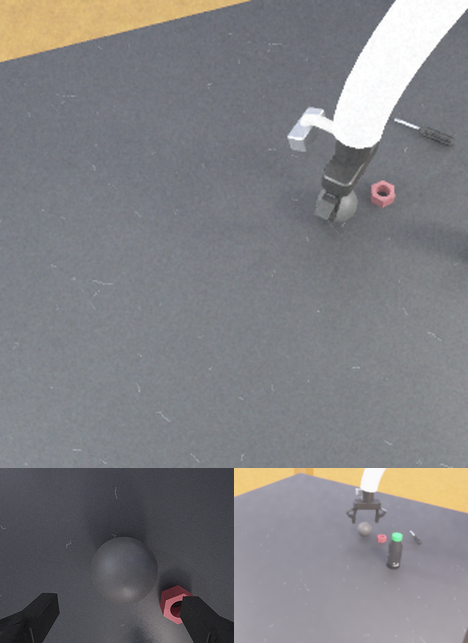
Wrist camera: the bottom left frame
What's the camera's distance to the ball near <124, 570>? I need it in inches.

roughly 3.9 inches

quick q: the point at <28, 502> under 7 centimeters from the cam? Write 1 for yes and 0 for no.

0

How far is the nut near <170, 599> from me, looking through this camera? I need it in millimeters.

roughly 146 millimeters

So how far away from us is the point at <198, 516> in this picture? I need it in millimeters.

roughly 137 millimeters

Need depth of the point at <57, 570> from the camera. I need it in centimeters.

roughly 16.3 centimeters

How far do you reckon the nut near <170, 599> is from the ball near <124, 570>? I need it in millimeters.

roughly 75 millimeters

